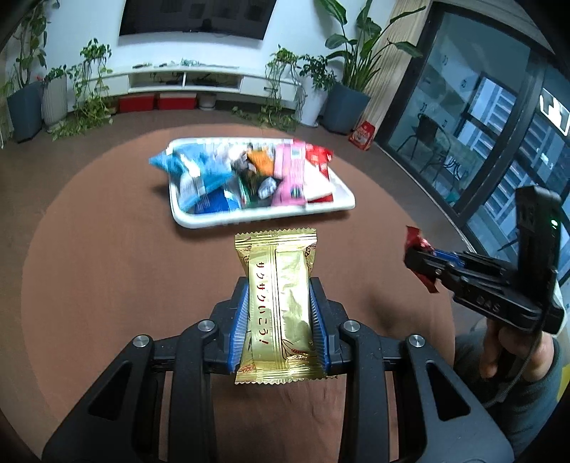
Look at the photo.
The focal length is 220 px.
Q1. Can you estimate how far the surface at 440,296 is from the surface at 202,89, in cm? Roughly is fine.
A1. around 224 cm

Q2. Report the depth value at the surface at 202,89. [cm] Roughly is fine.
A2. around 167 cm

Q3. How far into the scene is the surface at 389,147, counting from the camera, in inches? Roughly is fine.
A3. around 110 in

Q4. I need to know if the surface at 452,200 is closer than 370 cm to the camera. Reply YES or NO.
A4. YES

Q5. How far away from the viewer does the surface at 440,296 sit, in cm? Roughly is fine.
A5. around 29 cm

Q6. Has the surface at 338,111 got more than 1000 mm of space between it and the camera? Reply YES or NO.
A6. YES

